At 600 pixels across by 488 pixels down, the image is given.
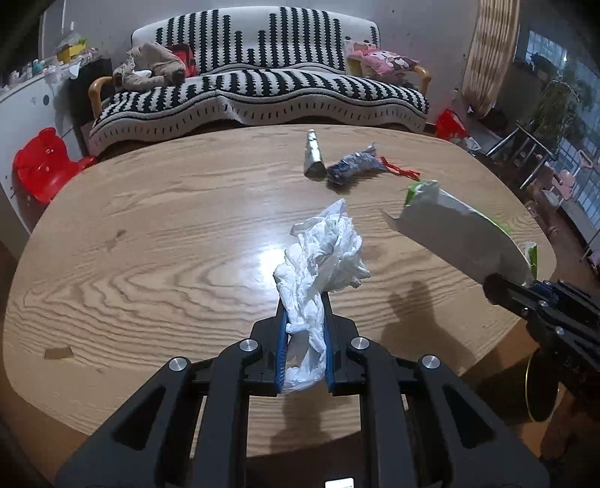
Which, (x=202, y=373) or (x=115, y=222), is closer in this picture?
(x=202, y=373)

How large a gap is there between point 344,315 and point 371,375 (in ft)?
0.469

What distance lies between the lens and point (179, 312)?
0.612ft

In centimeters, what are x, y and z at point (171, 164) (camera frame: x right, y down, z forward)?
(-23.2, -13.9, 34.7)

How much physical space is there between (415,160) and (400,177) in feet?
0.354

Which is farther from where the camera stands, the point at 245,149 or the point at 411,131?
the point at 411,131

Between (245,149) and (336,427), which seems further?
(245,149)

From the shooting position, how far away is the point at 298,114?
2.727ft

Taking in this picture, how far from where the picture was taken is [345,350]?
0.076 m

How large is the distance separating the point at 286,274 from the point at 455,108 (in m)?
2.709

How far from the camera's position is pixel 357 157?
33.0 centimetres

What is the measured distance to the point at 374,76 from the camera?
0.976m

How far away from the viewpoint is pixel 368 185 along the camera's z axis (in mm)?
340

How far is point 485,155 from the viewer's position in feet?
3.623

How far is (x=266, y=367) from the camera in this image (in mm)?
71

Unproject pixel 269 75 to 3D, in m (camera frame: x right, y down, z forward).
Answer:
(-0.136, -0.725, 0.796)

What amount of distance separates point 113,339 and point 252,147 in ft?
1.221
